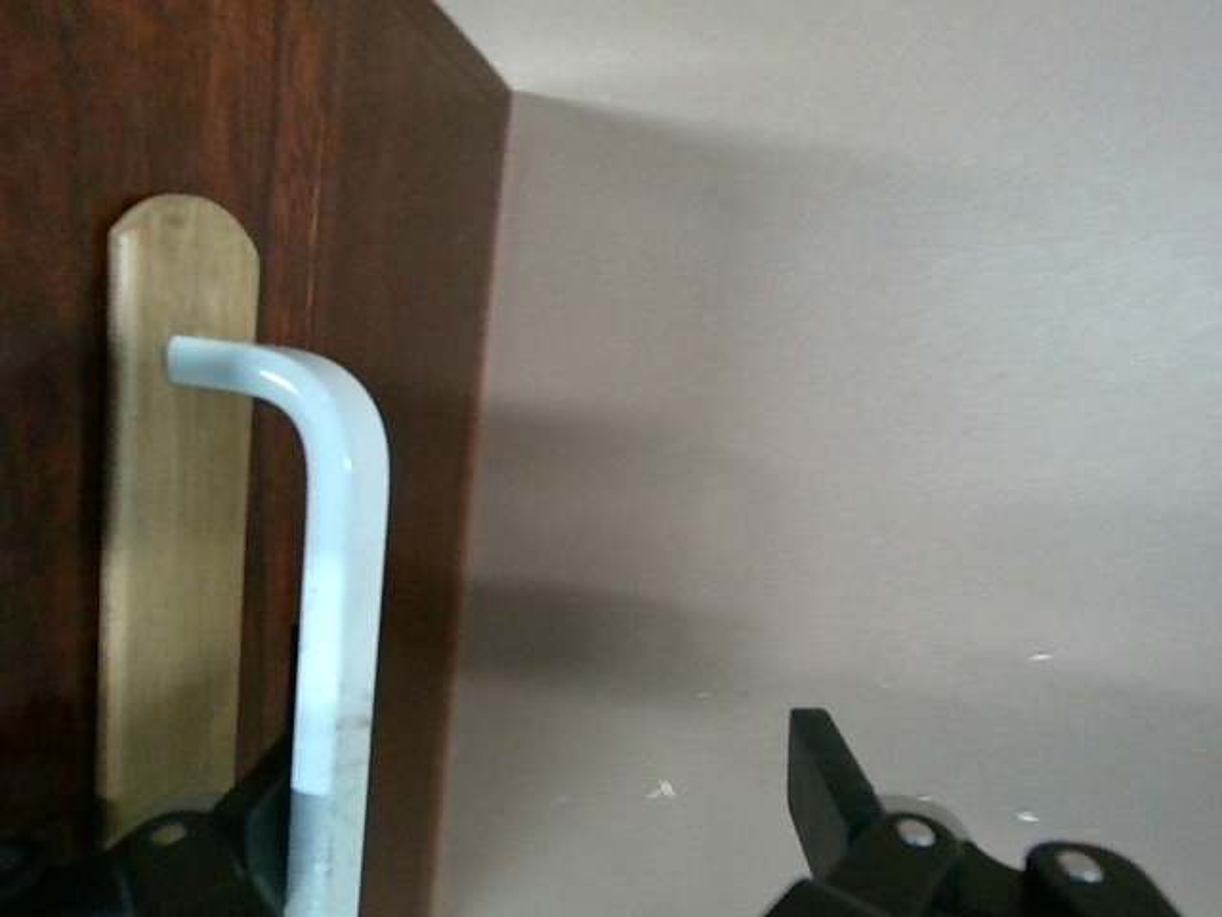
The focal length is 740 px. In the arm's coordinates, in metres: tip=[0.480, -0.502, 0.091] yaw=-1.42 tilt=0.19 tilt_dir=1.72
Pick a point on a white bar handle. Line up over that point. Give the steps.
White bar handle: at (329, 405)
Where the gripper would land: (644, 613)
Offset right in the picture: about -0.020 m
Offset up in the picture: about 0.076 m
Picture right, in the arm's axes = (cos(yaw), sin(yaw)) = (cos(-1.42), sin(-1.42)) = (0.150, -0.989)
Picture up, in the arm's axes = (-sin(yaw), cos(yaw)) = (0.989, 0.150)
Move = offset right * picture right + offset up * picture up = -0.020 * (0.150, -0.989) + 0.076 * (0.989, 0.150) = (0.072, 0.031) m
New position = tip + move = (0.480, -0.502) + (0.072, 0.031) = (0.552, -0.471) m
Distance to move = sqrt(0.072^2 + 0.031^2) = 0.078 m
Lined up to begin with (within 0.02 m)? 0.078 >= 0.02, so no
